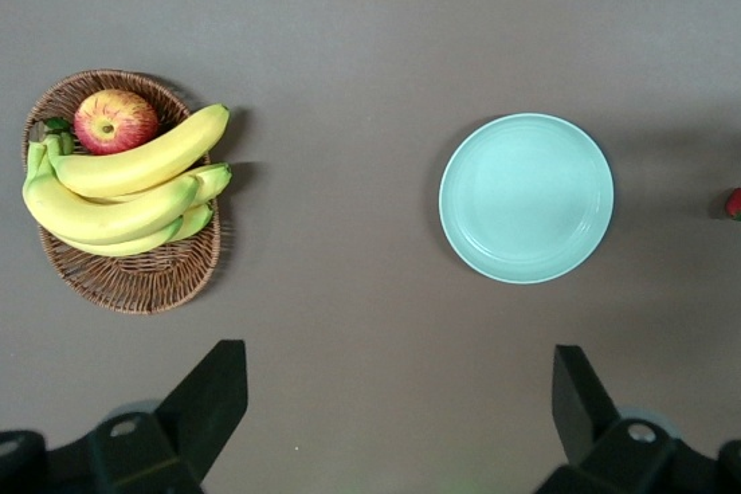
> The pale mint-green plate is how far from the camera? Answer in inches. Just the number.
24.0
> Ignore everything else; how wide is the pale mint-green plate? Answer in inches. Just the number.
7.8
